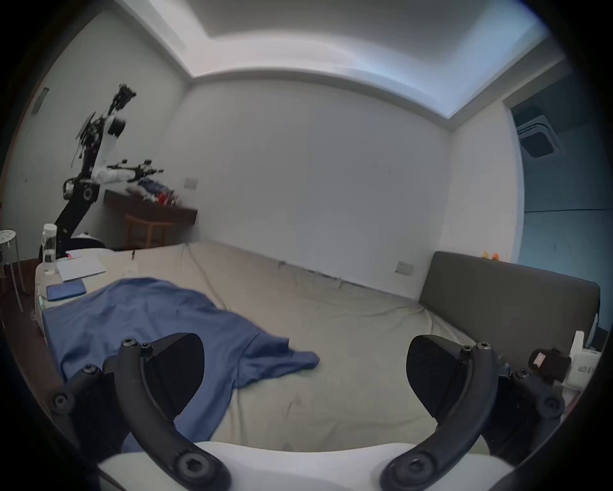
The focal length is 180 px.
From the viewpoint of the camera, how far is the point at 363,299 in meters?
1.111

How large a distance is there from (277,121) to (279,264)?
1.313 meters

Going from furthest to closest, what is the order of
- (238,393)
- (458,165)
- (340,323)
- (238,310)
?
(458,165) → (340,323) → (238,310) → (238,393)

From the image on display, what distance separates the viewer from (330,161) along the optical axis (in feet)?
4.706

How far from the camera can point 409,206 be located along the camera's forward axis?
140.8 centimetres

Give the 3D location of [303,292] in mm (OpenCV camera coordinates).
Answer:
(-18, 248, 970)

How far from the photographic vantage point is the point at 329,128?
1415 mm

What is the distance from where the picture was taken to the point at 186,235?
1567mm

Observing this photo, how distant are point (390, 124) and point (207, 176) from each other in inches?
72.13

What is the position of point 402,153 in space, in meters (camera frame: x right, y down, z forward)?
(0.873, -0.849, 1.378)

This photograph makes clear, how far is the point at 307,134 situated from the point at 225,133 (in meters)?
0.828

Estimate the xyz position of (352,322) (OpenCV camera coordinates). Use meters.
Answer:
(0.199, 0.331, 0.740)

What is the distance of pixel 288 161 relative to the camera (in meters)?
1.458

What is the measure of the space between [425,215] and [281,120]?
158.6cm

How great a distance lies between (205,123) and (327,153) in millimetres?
1381

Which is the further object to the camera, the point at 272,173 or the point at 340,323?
the point at 272,173

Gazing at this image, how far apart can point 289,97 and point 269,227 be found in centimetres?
133.0

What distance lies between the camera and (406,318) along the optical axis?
0.910m

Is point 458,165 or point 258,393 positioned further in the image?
point 458,165

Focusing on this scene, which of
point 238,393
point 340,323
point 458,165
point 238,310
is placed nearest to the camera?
point 238,393

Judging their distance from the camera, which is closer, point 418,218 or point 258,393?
point 258,393

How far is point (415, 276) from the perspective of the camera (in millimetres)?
1437

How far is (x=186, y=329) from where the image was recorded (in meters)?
0.368
